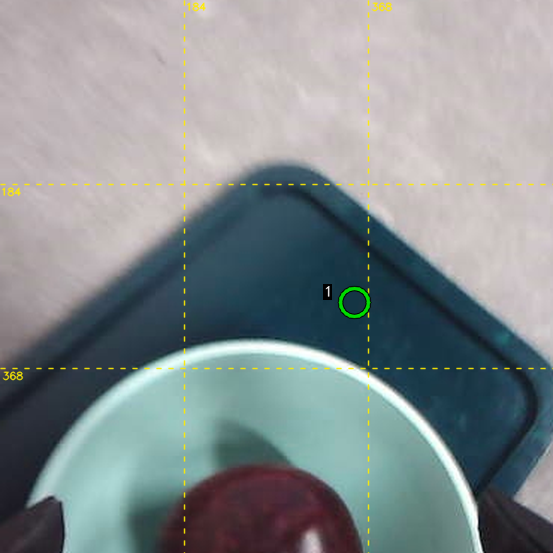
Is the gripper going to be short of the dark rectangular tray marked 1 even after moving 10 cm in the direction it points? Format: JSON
{"value": true}
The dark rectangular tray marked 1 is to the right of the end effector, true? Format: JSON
{"value": true}
